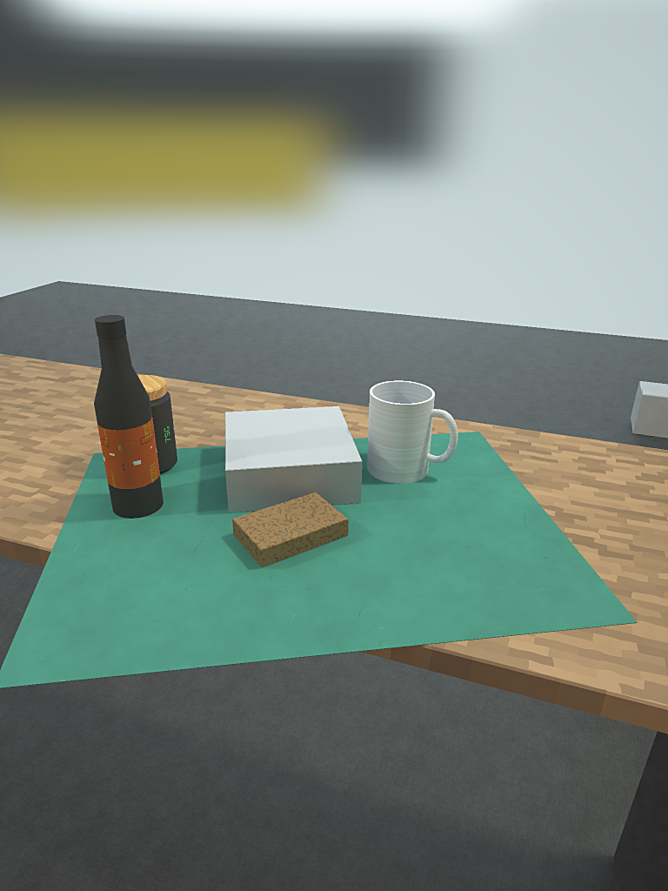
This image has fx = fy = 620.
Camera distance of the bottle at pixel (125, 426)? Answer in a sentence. It's 684 millimetres away.
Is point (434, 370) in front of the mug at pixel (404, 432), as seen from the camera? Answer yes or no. No
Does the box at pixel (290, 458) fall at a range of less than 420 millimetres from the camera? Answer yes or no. No
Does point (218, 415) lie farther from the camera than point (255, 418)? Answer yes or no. Yes
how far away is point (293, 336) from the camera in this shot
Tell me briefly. Estimated at 4656 millimetres.
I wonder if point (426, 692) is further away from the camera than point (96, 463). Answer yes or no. Yes
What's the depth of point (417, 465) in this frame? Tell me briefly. 810 millimetres from the camera.
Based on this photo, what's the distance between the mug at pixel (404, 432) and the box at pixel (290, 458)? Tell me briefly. approx 148 millimetres
